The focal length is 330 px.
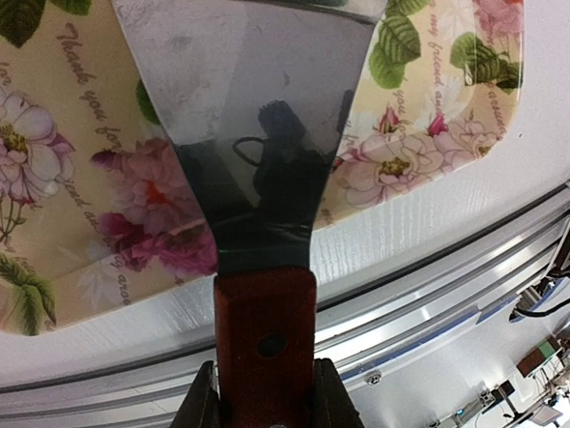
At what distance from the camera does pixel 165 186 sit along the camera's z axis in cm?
8.9

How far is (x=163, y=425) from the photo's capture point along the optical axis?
0.536ft

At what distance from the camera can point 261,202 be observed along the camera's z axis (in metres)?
0.07

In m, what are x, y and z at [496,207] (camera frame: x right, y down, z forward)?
(0.114, -0.003, 0.153)

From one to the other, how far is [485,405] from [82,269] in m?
0.69

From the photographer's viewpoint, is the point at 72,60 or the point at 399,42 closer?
the point at 72,60

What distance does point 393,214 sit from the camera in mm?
130

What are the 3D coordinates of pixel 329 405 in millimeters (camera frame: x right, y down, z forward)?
(11, 46, 69)

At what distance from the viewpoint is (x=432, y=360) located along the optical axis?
224 mm

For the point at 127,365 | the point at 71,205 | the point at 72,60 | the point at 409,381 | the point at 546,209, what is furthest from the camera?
the point at 409,381

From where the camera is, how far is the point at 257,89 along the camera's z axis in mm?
62

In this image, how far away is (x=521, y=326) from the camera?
0.28 metres

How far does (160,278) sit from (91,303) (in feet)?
0.09

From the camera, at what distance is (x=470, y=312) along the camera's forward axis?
0.19m

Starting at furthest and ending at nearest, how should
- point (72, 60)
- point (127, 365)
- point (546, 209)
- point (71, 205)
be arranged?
point (546, 209)
point (127, 365)
point (71, 205)
point (72, 60)

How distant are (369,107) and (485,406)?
659 millimetres

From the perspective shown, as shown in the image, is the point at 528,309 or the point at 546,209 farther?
the point at 528,309

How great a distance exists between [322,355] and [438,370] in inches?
6.38

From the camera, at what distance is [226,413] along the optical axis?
0.07 meters

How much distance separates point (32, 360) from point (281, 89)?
0.17 m

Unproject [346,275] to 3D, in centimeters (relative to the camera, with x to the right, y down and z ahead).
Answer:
(2.7, 2.7, 14.3)

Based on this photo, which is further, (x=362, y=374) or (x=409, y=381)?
(x=409, y=381)

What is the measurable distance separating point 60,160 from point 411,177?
10.4 cm
